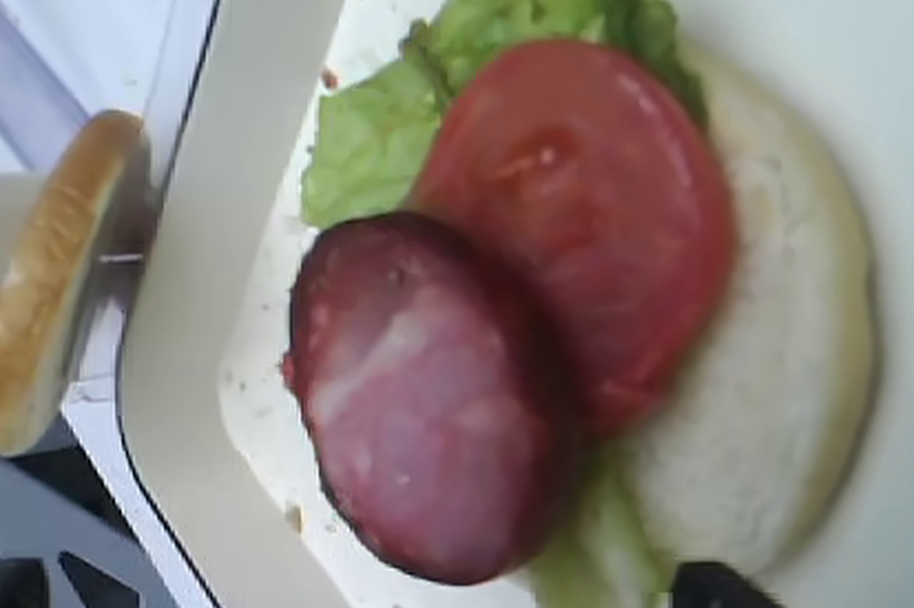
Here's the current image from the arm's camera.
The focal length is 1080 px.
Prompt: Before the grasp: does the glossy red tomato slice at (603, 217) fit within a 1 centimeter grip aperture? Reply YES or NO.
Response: NO.

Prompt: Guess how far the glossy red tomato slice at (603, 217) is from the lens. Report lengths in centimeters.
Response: 14.9 centimeters.

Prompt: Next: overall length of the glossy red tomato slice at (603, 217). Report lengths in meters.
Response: 0.049 meters.

